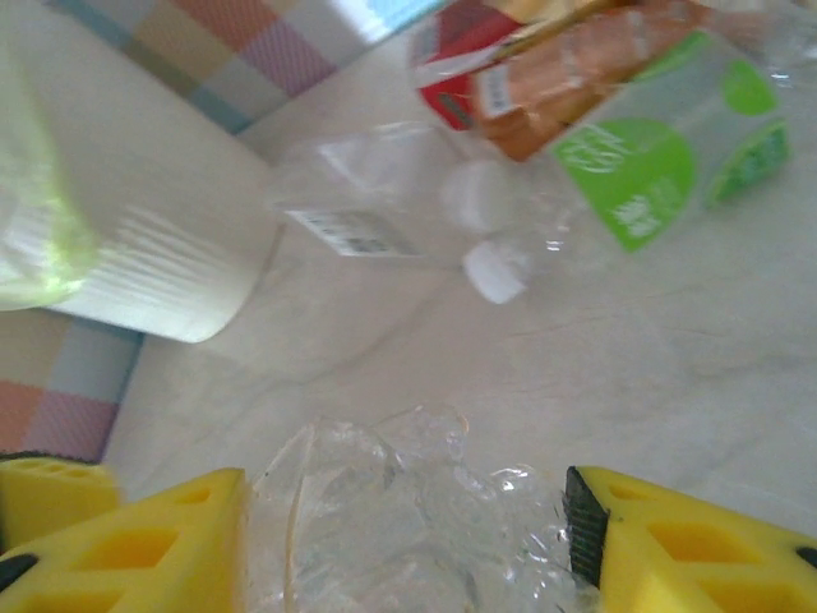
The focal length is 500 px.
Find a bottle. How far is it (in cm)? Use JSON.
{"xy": [684, 137], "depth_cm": 19.1}
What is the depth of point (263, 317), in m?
0.47
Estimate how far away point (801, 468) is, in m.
0.18
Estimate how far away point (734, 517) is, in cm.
7.0
